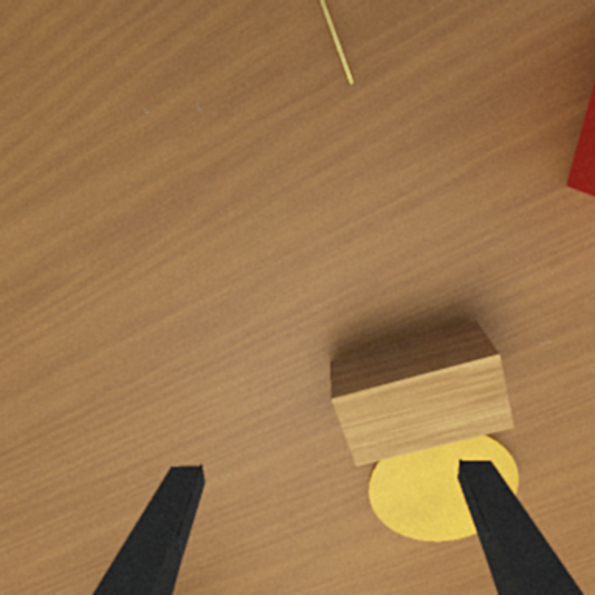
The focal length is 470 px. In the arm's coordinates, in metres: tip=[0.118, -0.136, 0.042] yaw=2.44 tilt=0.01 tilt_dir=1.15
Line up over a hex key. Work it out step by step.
Hex key: at (337, 41)
Going straight down, the gripper lands at: (325, 279)
Gap right in the picture: about 0.008 m
Gap up in the picture: about 0.106 m
Picture right, in the arm's axes = (cos(yaw), sin(yaw)) = (cos(2.44), sin(2.44)) = (-0.764, 0.645)
Picture up, in the arm's axes = (-sin(yaw), cos(yaw)) = (-0.645, -0.764)
Move = gap right * picture right + gap up * picture up = 0.008 * (-0.764, 0.645) + 0.106 * (-0.645, -0.764) = (-0.074, -0.076) m
Target = tip + move = (0.118, -0.136) + (-0.074, -0.076) = (0.044, -0.212) m
Length of the move = sqrt((-0.074)^2 + (-0.076)^2) = 0.106 m
Already lined up (within 0.02 m)? 0.106 >= 0.02, so no
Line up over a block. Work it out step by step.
Block: at (420, 394)
Going straight down, the gripper lands at: (325, 279)
Gap right in the picture: about 0.045 m
Gap up in the picture: about -0.047 m
Picture right, in the arm's axes = (cos(yaw), sin(yaw)) = (cos(2.44), sin(2.44)) = (-0.764, 0.645)
Picture up, in the arm's axes = (-sin(yaw), cos(yaw)) = (-0.645, -0.764)
Move = gap right * picture right + gap up * picture up = 0.045 * (-0.764, 0.645) + (-0.047) * (-0.645, -0.764) = (-0.004, 0.065) m
Target = tip + move = (0.118, -0.136) + (-0.004, 0.065) = (0.114, -0.071) m
Length of the move = sqrt((-0.004)^2 + 0.065^2) = 0.065 m
Already lined up (within 0.02 m)? 0.065 >= 0.02, so no
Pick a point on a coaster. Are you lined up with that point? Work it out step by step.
Coaster: at (433, 488)
Going straight down, the gripper lands at: (325, 279)
Gap right in the picture: about 0.064 m
Gap up in the picture: about -0.140 m
Picture right, in the arm's axes = (cos(yaw), sin(yaw)) = (cos(2.44), sin(2.44)) = (-0.764, 0.645)
Picture up, in the arm's axes = (-sin(yaw), cos(yaw)) = (-0.645, -0.764)
Move = gap right * picture right + gap up * picture up = 0.064 * (-0.764, 0.645) + (-0.140) * (-0.645, -0.764) = (0.041, 0.148) m
Target = tip + move = (0.118, -0.136) + (0.041, 0.148) = (0.159, 0.012) m
Length of the move = sqrt(0.041^2 + 0.148^2) = 0.154 m
Lined up (within 0.02 m)? 0.154 >= 0.02, so no
